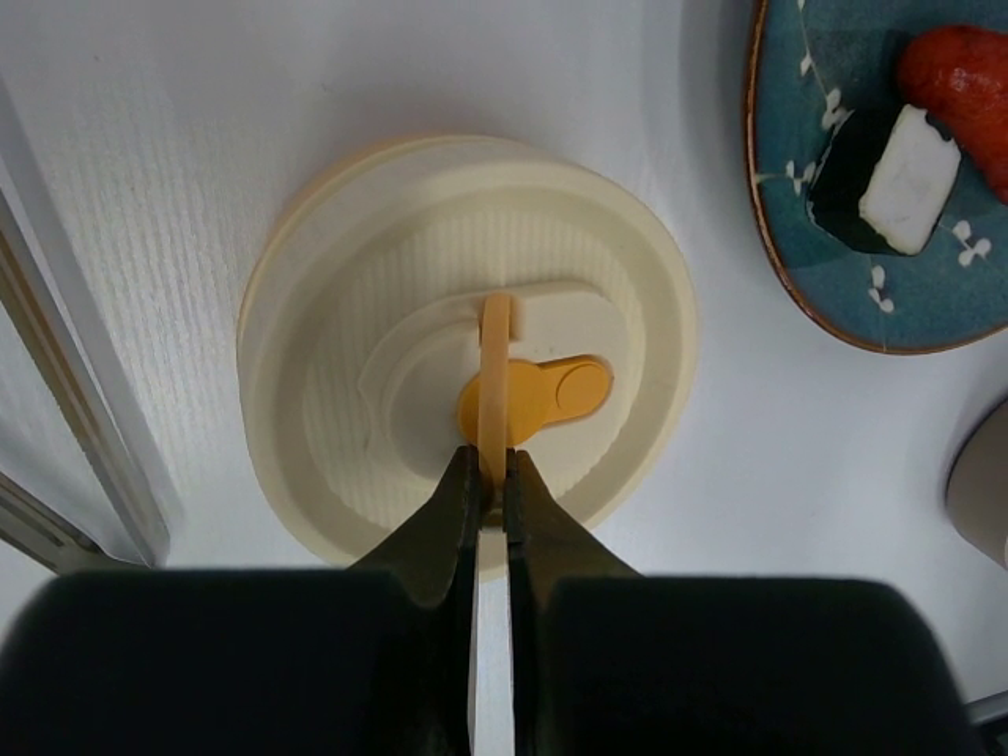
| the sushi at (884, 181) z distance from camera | 19 cm |
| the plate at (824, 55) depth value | 19 cm |
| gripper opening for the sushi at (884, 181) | 5 cm |
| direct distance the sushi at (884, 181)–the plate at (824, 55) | 4 cm |
